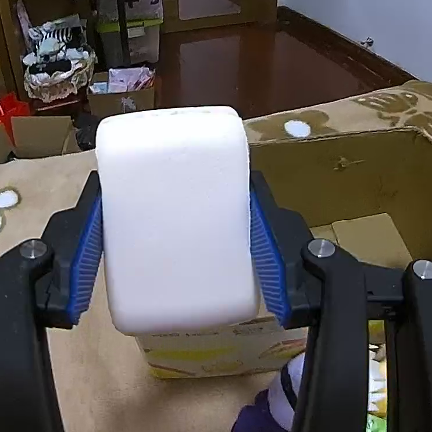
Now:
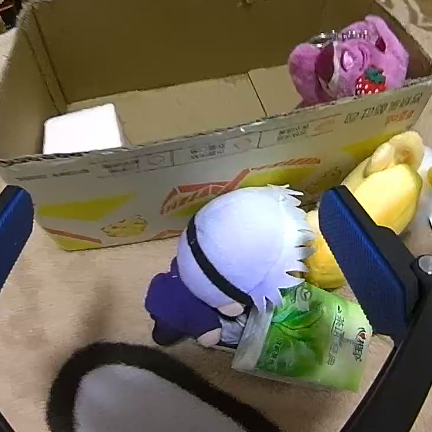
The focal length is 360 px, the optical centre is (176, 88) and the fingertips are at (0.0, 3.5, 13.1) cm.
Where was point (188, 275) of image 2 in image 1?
[279, 412]
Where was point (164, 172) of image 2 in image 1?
[276, 332]
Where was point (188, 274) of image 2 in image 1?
[278, 411]
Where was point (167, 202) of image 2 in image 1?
[268, 351]
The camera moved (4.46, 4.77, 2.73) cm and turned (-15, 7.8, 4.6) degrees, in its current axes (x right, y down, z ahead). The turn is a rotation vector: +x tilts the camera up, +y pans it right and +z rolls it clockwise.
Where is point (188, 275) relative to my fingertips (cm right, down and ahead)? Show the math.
Same point in image 1: (279, 412)
Lens distortion: too large to triangulate
Estimated depth ≈ 15.4 cm
Right of the camera ≈ 0.6 cm
Down from the camera ≈ 8.9 cm
From the fingertips = (right, down, depth) - fingertips = (0.6, 8.9, 15.4) - (0.0, 3.5, 13.1) = (0.6, 5.4, 2.3) cm
If I closed now, would that point be between the fingertips? no
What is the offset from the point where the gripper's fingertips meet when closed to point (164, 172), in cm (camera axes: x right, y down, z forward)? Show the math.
Same point in image 1: (276, 332)
Lens distortion: too large to triangulate
Estimated depth ≈ 16.3 cm
Right of the camera = (x - centre x) × depth / focal length = (164 - 176) × 16.3 / 360 = -0.5 cm
Down from the camera = (y - centre y) × depth / focal length = (172 - 88) × 16.3 / 360 = 3.8 cm
From the fingertips = (right, down, depth) - fingertips = (-0.5, 3.8, 16.3) - (0.0, 3.5, 13.1) = (-0.5, 0.3, 3.2) cm
If I closed now, would that point be between the fingertips? no
